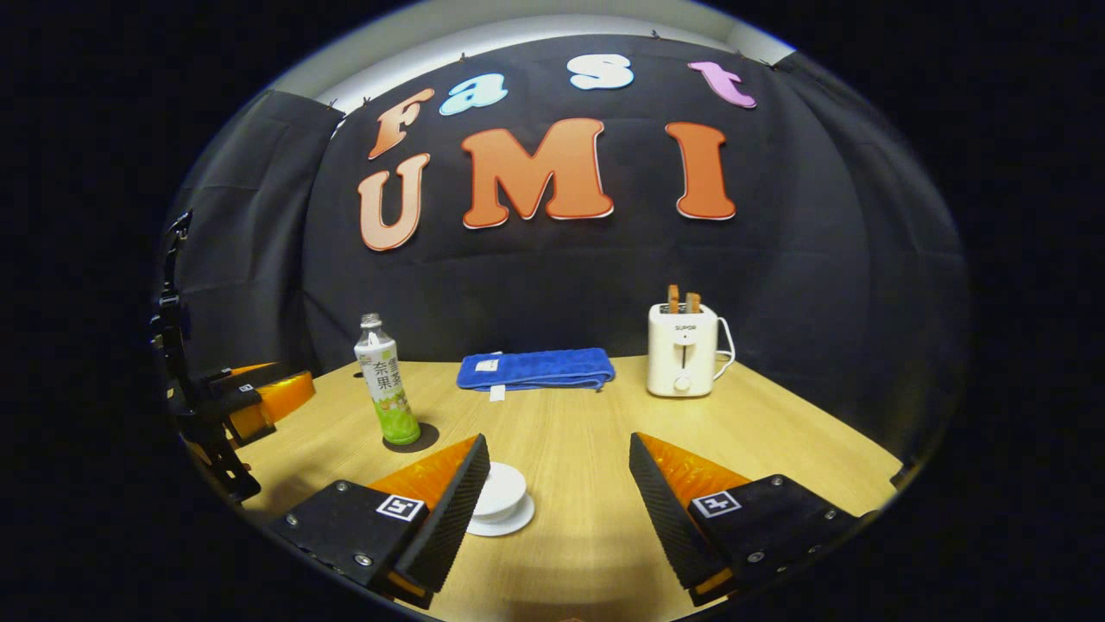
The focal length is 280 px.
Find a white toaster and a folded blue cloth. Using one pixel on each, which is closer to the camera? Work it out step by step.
White toaster: pixel (684, 350), depth ≈ 41.5 cm
Folded blue cloth: pixel (535, 369), depth ≈ 61.2 cm
Compare the depths: 41.5 < 61.2
Closer to the camera: white toaster
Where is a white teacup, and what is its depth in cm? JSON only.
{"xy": [501, 499], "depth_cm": 16.5}
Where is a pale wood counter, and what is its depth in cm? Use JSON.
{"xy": [587, 449], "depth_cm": 31.7}
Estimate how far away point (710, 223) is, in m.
0.565
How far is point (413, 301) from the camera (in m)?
0.723
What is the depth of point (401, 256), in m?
0.686
